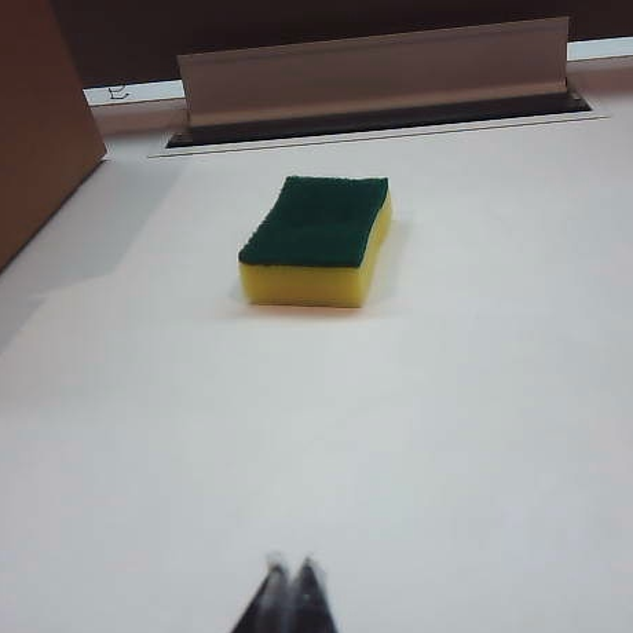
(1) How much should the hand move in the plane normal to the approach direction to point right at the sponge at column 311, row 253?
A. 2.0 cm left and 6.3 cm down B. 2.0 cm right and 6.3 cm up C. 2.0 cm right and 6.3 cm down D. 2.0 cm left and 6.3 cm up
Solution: A
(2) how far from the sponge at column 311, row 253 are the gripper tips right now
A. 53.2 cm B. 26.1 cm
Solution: B
